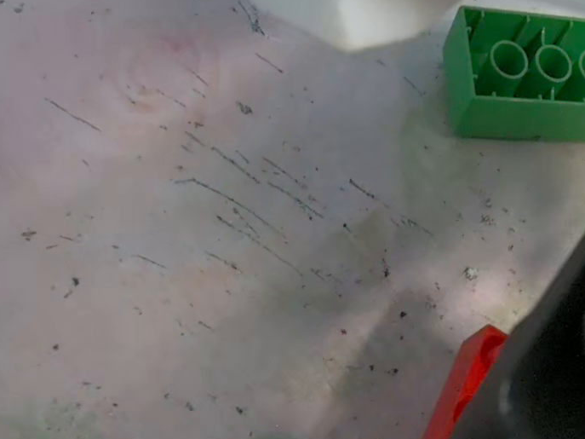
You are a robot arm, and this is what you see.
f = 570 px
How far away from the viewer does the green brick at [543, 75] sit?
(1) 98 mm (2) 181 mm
(2) 181 mm
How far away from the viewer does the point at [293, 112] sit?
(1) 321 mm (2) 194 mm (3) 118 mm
(2) 194 mm
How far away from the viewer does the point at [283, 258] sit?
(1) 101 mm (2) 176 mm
(2) 176 mm
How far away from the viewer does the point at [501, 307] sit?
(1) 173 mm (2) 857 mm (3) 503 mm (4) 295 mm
(1) 173 mm
